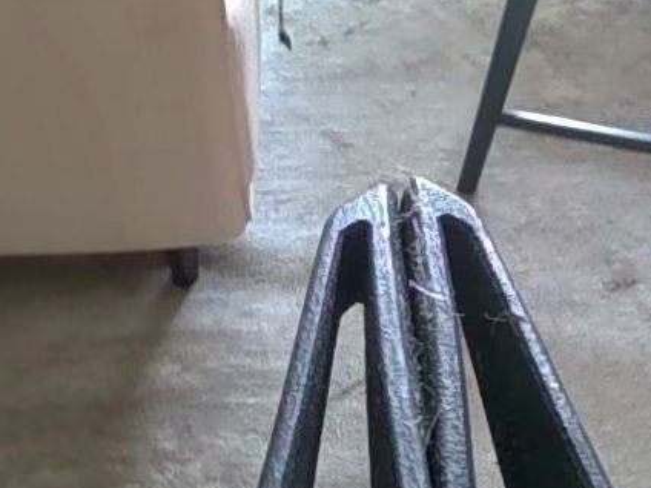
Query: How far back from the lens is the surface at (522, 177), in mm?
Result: 1359 mm.
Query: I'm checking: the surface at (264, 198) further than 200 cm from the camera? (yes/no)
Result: No.
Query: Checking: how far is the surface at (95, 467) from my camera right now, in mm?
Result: 1093 mm.
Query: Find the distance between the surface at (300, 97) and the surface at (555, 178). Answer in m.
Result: 0.395 m.
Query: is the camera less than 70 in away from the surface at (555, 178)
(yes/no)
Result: Yes.
